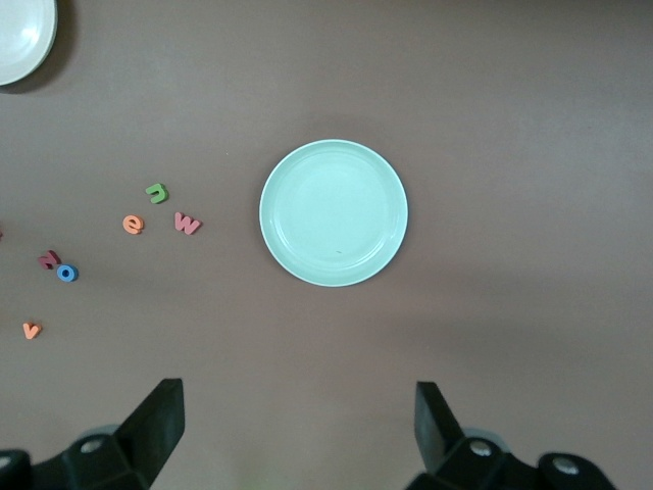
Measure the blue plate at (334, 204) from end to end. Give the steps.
Actual size: about 19.9 cm
Edge pixels: (259, 213), (407, 213)
Apparent size = 407 - 259 = 148 px
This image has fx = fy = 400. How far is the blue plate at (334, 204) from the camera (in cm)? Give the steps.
Depth = focal length * actual size / apparent size = 400 * 19.9 / 148 = 53.8 cm
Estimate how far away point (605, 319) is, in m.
0.57
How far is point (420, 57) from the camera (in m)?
0.51
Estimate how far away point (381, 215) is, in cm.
54.8
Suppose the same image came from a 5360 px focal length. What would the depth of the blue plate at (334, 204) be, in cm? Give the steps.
Depth = focal length * actual size / apparent size = 5360 * 19.9 / 148 = 720.7 cm
